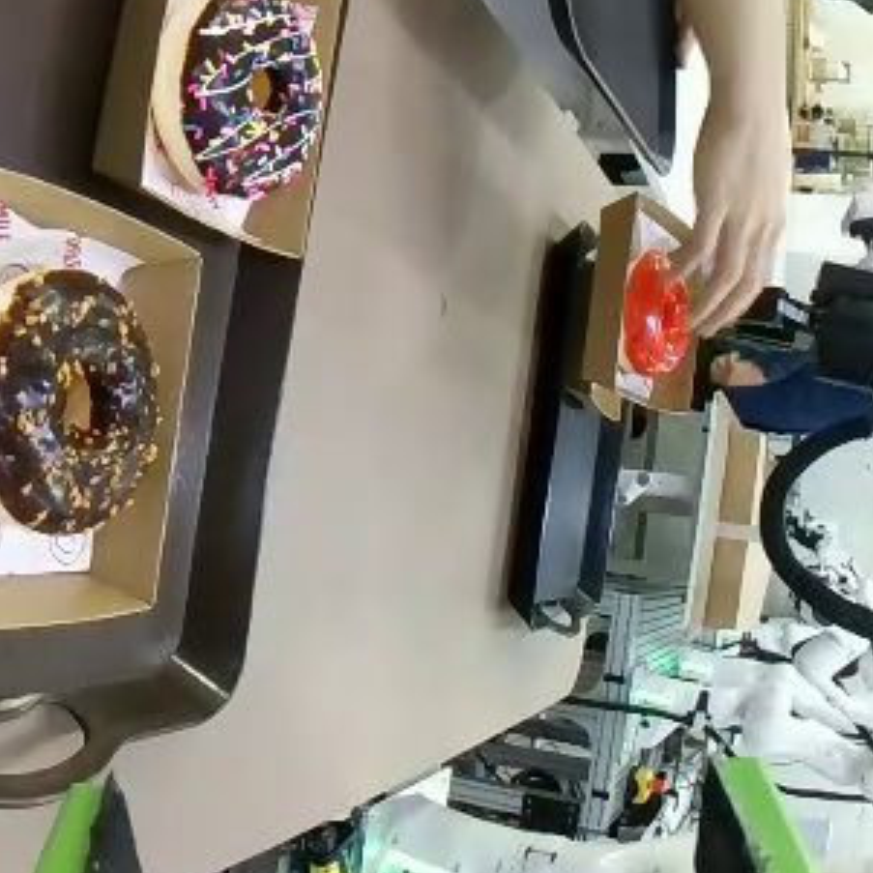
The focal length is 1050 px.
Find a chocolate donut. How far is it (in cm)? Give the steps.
Pixel: (50, 372)
Edge pixels: (55, 271), (55, 532)
Size in pixels = 532 - 271 = 261 px
True size: about 9.0 cm
Distance from the camera = focal length * true size / size in pixels = 1050 * 9.0 / 261 = 36.2 cm
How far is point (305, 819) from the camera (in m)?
0.639
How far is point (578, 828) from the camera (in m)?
2.757
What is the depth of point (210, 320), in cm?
48.2
